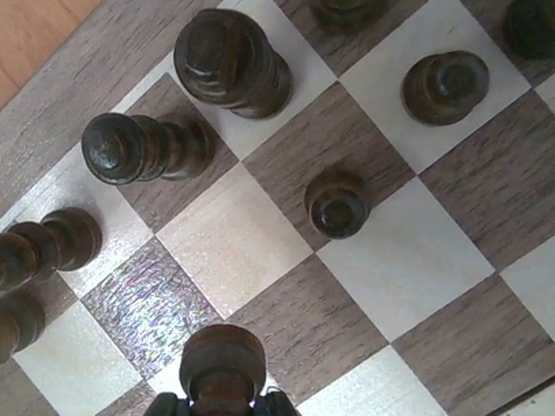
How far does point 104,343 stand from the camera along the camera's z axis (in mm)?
147

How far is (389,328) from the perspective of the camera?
0.136 metres

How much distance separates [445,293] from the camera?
0.134 m

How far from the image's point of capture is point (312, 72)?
13.1 cm

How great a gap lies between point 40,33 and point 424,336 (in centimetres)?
14.4

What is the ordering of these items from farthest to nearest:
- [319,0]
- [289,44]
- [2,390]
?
[2,390], [289,44], [319,0]

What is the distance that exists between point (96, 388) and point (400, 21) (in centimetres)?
12.7

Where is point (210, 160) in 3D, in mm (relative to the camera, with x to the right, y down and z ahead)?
(-17, -12, 134)

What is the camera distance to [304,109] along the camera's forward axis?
0.435ft

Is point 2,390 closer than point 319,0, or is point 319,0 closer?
point 319,0

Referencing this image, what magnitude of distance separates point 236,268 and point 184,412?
0.206ft

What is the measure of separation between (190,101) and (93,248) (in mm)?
47

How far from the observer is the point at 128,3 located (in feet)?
0.442

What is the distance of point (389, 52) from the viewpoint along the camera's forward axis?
0.422ft

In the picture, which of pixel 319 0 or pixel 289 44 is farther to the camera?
pixel 289 44

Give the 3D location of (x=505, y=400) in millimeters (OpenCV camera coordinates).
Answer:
(56, 47, 135)

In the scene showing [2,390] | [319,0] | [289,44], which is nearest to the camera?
[319,0]

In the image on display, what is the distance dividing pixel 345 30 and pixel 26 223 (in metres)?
0.086

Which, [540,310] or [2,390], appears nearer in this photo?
[540,310]

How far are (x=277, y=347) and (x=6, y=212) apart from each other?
0.282 feet

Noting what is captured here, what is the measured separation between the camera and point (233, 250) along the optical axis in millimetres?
139

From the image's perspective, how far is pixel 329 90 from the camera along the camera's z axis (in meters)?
0.131

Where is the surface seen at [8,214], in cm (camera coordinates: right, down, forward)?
(-7.7, 0.2, 14.6)
